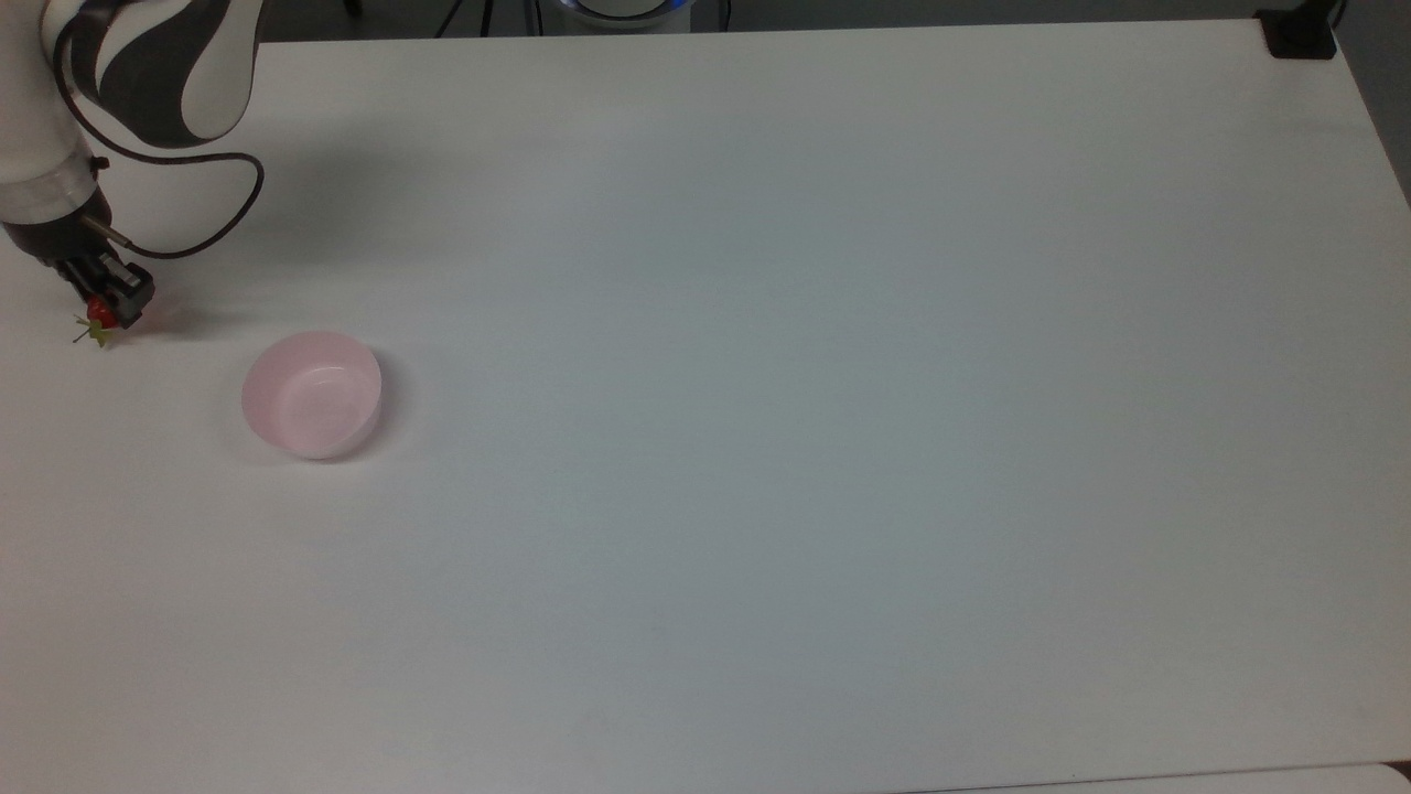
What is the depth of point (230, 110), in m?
0.69
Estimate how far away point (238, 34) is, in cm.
67.9
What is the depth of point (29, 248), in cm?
76.1
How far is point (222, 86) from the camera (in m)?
0.68
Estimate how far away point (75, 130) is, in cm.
71.0
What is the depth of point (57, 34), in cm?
65.4
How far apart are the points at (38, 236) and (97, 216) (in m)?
0.04
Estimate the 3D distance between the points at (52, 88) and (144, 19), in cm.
8.7
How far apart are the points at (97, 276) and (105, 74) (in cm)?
22.8
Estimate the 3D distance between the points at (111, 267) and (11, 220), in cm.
9.4
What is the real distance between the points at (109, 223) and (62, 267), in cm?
8.7
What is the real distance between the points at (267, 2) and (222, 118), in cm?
8.9
